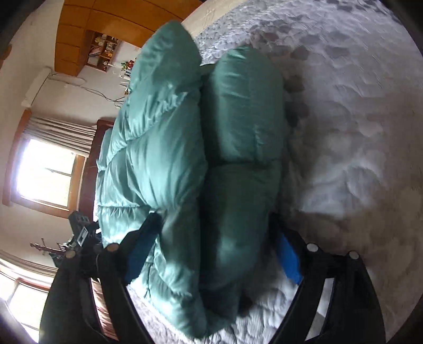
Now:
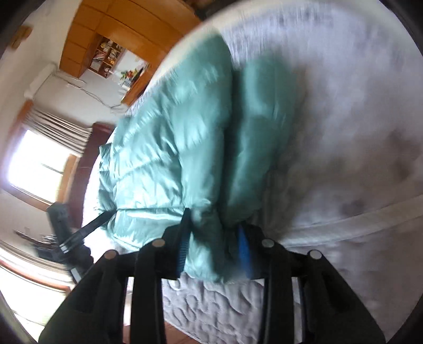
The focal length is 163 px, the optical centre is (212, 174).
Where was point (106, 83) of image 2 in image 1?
[107, 77]
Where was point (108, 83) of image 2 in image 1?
[109, 76]
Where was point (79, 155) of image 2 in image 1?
[87, 155]
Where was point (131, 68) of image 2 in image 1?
[131, 58]
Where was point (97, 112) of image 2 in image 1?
[101, 108]
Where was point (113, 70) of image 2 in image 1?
[112, 62]
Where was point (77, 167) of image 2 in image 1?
[85, 168]
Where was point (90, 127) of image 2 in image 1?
[95, 125]
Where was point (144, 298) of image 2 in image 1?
on the gripper
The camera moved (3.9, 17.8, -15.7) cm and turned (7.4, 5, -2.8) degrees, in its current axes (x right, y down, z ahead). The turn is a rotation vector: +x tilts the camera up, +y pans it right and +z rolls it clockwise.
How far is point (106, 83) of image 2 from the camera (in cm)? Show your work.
In image 1: (107, 77)
Lens distortion: too large to triangulate
Estimated depth ≈ 248.0 cm
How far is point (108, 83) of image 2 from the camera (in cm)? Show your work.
In image 1: (109, 76)
Lens distortion: too large to triangulate
Estimated depth ≈ 251.5 cm
